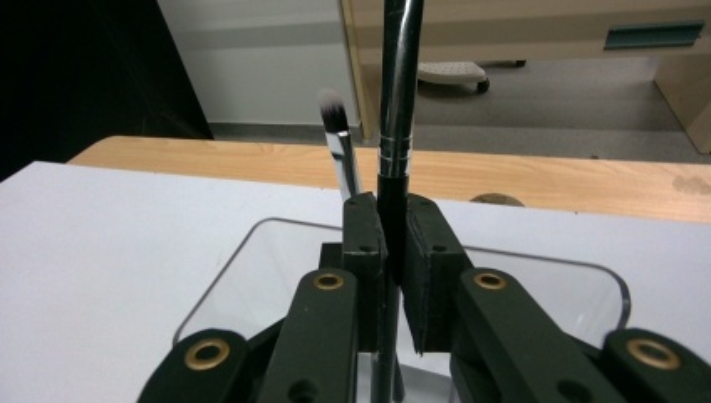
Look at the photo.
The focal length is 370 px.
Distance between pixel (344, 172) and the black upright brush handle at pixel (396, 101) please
2.3 cm.

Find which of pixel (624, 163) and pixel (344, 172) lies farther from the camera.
Pixel (624, 163).

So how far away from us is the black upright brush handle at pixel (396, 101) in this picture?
8.3 cm.

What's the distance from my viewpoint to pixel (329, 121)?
10.7 cm.

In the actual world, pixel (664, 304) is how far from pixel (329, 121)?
21.9 cm.

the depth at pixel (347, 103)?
142.6 cm.

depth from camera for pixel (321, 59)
134.1 cm.

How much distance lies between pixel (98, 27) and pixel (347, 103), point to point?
85.3 cm.

